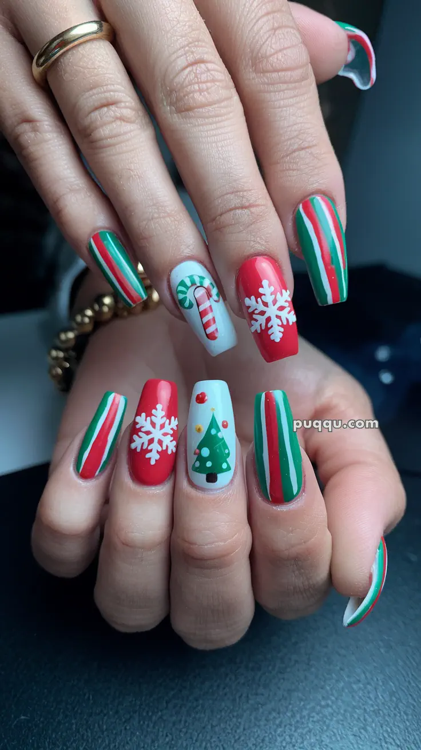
How long is the long square nail located at (x=211, y=435), measured along its longest visible side?
(1) 0.4 centimetres
(2) 2.3 centimetres
(3) 0.7 centimetres
(4) 1.3 centimetres
(2)
Do you know how wide the red nail with snowflake located at (x=268, y=308) is, in cm?
1.1 centimetres
What is the maximum extent of the red nail with snowflake located at (x=268, y=308)?
(1) 6.4 centimetres
(2) 3.8 centimetres
(3) 2.3 centimetres
(4) 10.6 centimetres
(3)
How wide should I open the fingers to get around the long square nail located at (x=211, y=435), in cm?
1.0 centimetres
Not the length, the width: how wide is the red and green striped nail located at (x=277, y=447), in cm?
0.9 centimetres
